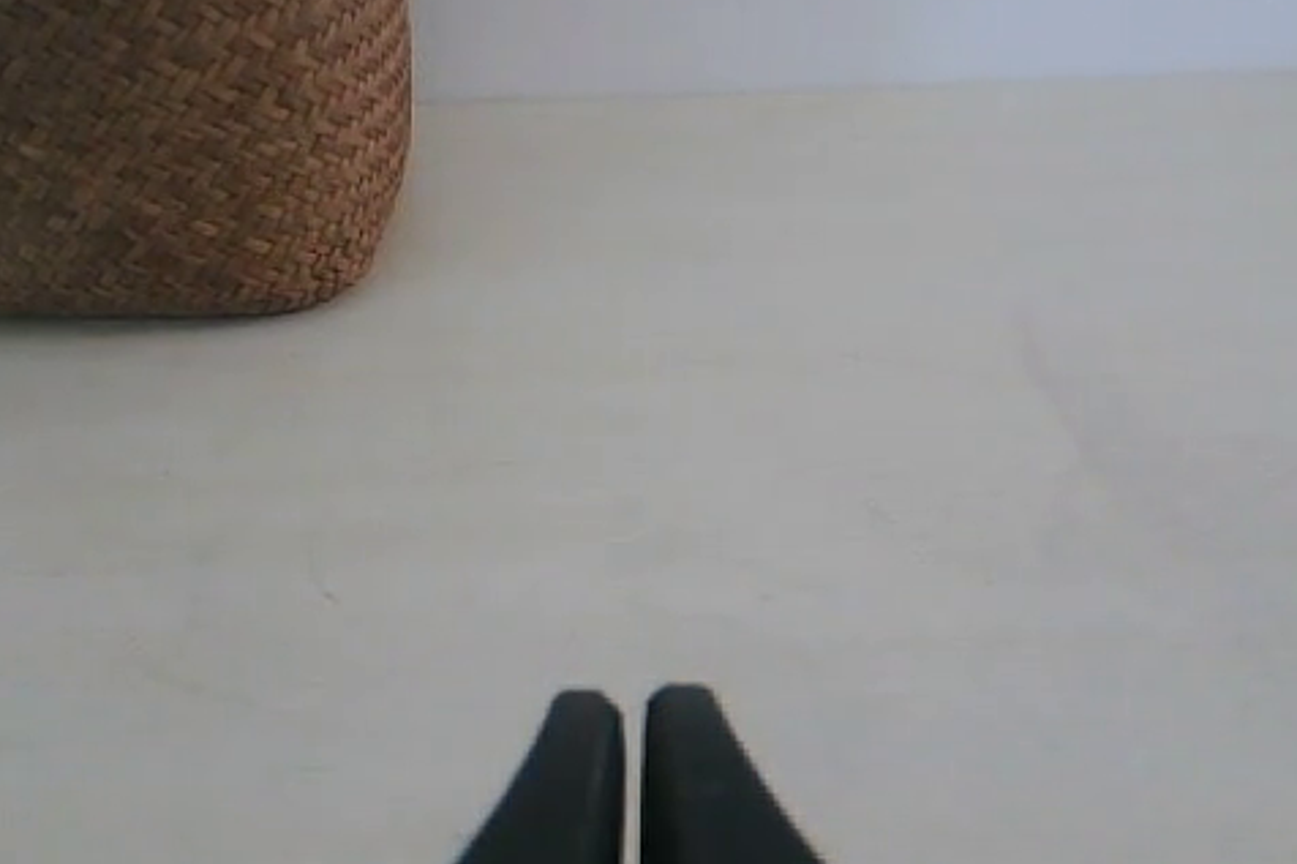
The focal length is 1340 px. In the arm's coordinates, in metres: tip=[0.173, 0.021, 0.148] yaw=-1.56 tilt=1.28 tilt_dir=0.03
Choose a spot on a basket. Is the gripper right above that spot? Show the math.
Basket: at (118, 55)
Where the gripper would land: below the picture
Error right in the picture ~ -0.169 m
Error up in the picture ~ 0.341 m
Picture right, in the arm's axes = (cos(yaw), sin(yaw)) = (cos(-1.56), sin(-1.56)) = (0.011, -1.000)
Picture up, in the arm's axes = (-sin(yaw), cos(yaw)) = (1.000, 0.011)
Move = error right * picture right + error up * picture up = -0.169 * (0.011, -1.000) + 0.341 * (1.000, 0.011) = (0.339, 0.173) m
New position = tip + move = (0.173, 0.021) + (0.339, 0.173) = (0.512, 0.194) m
Distance to move = sqrt(0.339**2 + 0.173**2) = 0.381 m
Lined up (within 0.02 m)? 0.381 >= 0.02, so no
